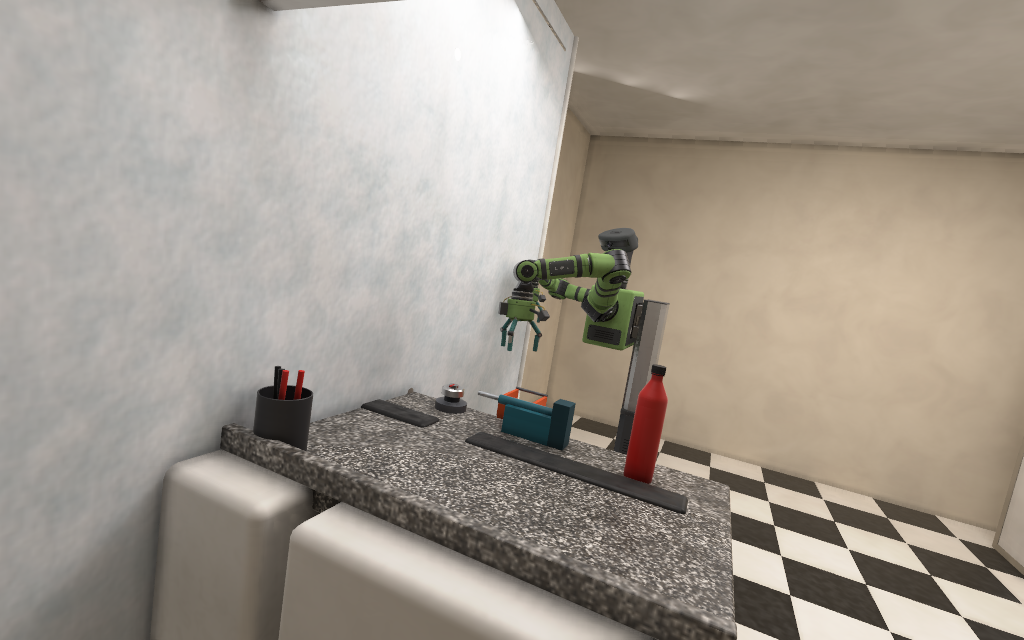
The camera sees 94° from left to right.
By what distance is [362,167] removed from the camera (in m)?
1.176

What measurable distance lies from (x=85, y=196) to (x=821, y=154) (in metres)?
4.582

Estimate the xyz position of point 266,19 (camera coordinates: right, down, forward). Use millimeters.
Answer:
(-451, -552, 886)

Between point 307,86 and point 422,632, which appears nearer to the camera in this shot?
point 422,632

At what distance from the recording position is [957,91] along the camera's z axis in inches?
105.70

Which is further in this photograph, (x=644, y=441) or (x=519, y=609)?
(x=644, y=441)

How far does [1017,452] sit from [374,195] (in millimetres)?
4738

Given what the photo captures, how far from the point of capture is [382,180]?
4.099ft

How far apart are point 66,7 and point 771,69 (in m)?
3.157

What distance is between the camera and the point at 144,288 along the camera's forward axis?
786 mm

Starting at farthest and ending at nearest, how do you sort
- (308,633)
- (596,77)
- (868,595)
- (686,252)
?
(686,252) → (596,77) → (868,595) → (308,633)

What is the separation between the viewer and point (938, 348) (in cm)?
361.9

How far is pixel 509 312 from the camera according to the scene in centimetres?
137.5

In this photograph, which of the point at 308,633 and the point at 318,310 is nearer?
the point at 308,633

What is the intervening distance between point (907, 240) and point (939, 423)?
140.2 cm

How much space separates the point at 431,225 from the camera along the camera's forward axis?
4.880 ft

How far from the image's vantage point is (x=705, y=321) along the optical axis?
13.983ft

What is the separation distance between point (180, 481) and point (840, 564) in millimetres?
3237

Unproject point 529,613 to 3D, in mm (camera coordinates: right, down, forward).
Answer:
(24, 395, 648)

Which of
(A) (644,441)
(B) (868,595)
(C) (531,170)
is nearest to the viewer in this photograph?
(A) (644,441)

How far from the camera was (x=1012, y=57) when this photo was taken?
228.7 cm

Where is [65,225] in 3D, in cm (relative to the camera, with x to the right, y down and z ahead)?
(-62.8, -13.3, 67.8)

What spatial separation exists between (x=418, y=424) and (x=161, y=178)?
0.774m
